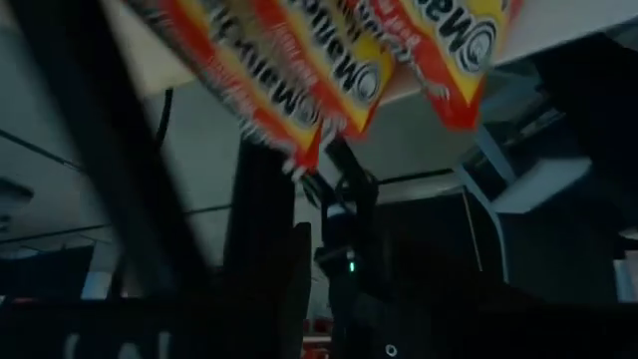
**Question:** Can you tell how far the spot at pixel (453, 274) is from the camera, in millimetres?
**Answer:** 69 mm.

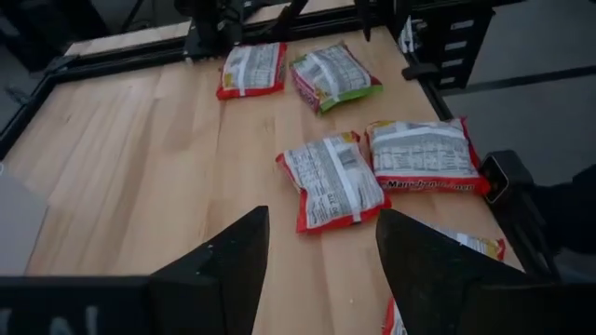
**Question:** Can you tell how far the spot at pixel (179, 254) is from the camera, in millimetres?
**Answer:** 363 mm.

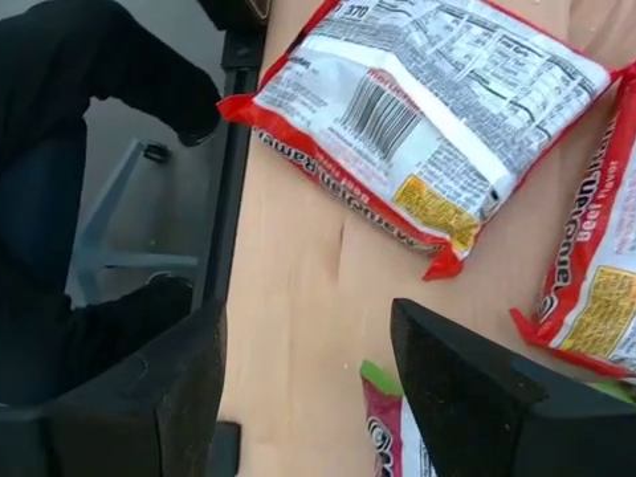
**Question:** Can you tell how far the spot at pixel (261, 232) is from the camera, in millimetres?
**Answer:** 226 mm.

